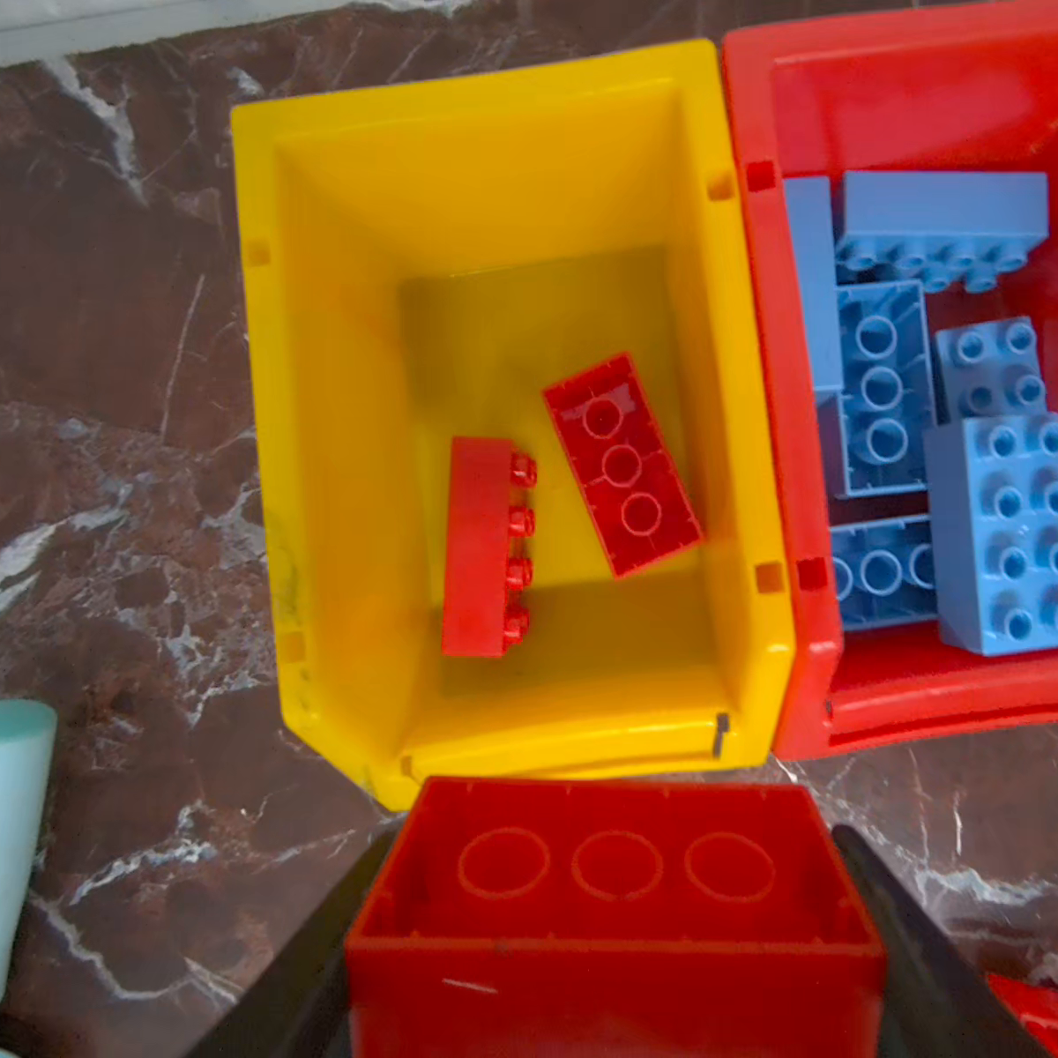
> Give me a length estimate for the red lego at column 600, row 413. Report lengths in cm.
6.2 cm
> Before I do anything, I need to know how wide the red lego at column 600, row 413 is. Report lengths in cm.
3.0 cm
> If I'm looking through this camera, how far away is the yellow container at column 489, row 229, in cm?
19.2 cm
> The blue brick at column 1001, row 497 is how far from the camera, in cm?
16.9 cm
